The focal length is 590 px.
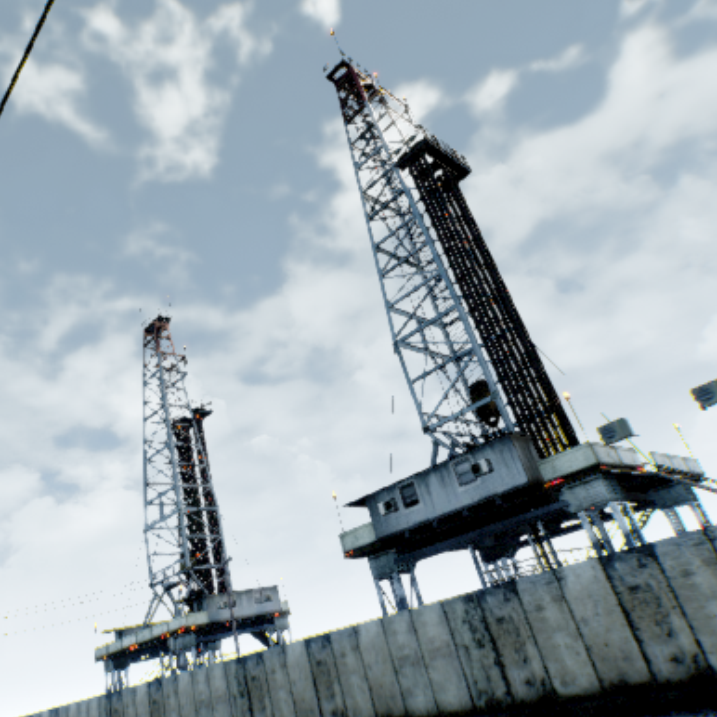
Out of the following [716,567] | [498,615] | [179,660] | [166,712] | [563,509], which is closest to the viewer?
[716,567]

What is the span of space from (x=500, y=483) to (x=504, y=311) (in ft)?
45.2

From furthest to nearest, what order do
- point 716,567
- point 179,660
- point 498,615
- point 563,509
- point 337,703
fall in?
point 179,660, point 563,509, point 337,703, point 498,615, point 716,567

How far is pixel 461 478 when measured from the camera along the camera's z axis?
22815 millimetres

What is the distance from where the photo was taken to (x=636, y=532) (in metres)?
21.4

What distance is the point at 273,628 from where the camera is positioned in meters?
47.0

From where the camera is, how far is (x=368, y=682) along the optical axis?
19.6m

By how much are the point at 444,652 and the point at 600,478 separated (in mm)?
7771

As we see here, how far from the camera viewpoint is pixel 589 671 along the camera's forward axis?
15.7 metres

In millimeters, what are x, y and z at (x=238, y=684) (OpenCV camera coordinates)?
(-4920, 12892, 23333)

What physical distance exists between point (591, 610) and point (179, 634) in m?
32.9

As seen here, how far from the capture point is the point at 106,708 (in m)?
29.0

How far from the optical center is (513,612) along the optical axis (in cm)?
1711

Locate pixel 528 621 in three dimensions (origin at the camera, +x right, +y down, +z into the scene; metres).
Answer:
(4.36, 7.03, 16.83)

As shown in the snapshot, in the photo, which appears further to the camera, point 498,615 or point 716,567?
point 498,615

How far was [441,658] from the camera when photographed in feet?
59.7

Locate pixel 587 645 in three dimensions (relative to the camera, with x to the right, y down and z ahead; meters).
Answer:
(5.52, 7.13, 15.85)

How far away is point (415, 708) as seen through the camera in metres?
18.5

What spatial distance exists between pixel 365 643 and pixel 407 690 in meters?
1.93

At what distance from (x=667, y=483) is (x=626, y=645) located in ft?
49.2

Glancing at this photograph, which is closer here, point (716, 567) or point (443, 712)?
point (716, 567)

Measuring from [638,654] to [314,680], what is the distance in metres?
10.9

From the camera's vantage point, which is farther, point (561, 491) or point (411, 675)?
point (561, 491)
